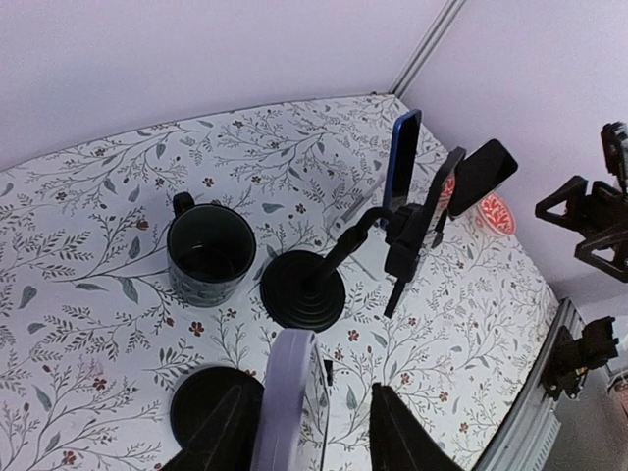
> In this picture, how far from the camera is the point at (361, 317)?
about 439 mm
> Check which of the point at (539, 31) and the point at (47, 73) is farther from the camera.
the point at (539, 31)
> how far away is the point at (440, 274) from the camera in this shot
about 539 mm
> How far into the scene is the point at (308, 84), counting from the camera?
about 655 mm
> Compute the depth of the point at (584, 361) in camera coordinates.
about 468 mm
